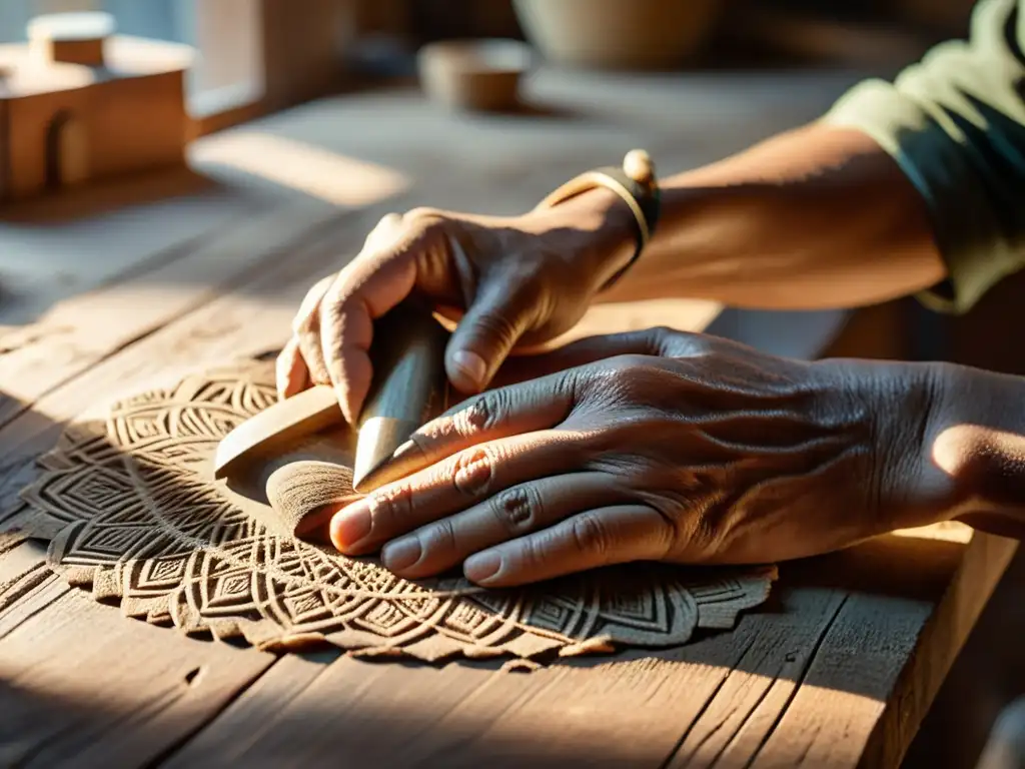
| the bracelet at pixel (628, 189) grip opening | 5.3 cm |
